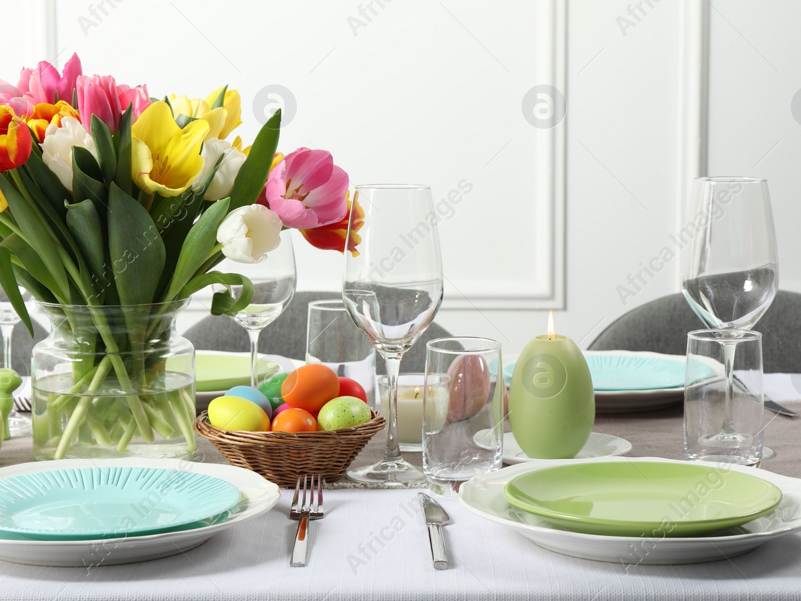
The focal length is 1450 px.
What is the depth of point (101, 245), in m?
1.186
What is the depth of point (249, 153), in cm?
122.4
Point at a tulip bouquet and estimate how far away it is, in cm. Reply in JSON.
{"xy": [113, 233], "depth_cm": 117.0}
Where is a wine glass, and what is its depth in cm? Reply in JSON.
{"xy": [393, 297], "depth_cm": 118.0}
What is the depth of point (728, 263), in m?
1.245
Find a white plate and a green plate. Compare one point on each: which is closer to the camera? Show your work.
White plate: at (85, 552), depth ≈ 99.8 cm
Green plate: at (641, 498), depth ≈ 110.2 cm
Comparison: 99.8 < 110.2
Closer to the camera: white plate
